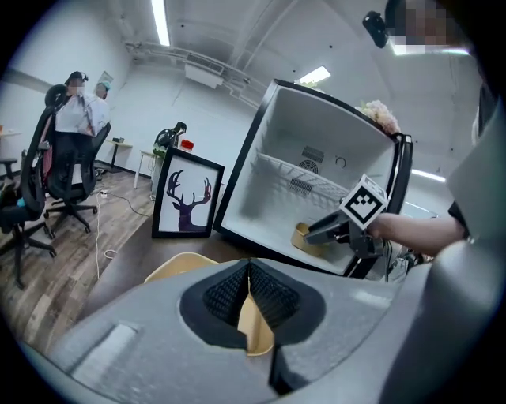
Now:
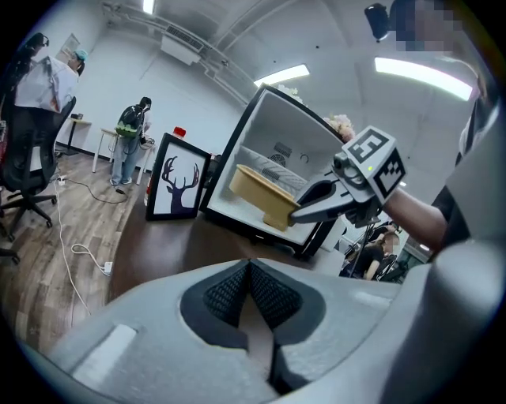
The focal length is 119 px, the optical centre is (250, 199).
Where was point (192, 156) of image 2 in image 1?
[202, 169]
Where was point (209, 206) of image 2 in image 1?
[223, 224]
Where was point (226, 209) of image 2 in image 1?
[245, 230]
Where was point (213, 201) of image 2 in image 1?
[228, 219]
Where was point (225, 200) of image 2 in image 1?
[245, 218]
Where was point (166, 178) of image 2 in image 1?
[171, 194]
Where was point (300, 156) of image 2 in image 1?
[336, 160]
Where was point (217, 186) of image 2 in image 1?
[231, 201]
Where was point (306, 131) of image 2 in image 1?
[337, 127]
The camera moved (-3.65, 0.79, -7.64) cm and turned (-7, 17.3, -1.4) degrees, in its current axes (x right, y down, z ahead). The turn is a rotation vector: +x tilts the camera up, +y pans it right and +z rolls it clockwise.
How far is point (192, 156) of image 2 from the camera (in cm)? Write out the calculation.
Same point in image 1: (202, 169)
Lens distortion: too large to triangulate
Estimated depth ~ 29.6 cm
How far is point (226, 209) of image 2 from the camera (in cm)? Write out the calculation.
Same point in image 1: (245, 230)
Lens distortion: small
Without the rotation = (245, 230) rotated by (7, -17.3, 1.4) degrees = (207, 216)
Shift in x = 207 - 226 = -19 px
Pixels from centre = 207 - 250 = -43 px
Depth = (focal length * move right - pixels from centre * move ahead) / shift = (119 * (-3.65) - (-43) * (-7.64)) / (-19) = (-434.35 - 328.52) / (-19) = -762.87 / (-19) = 40.2 cm
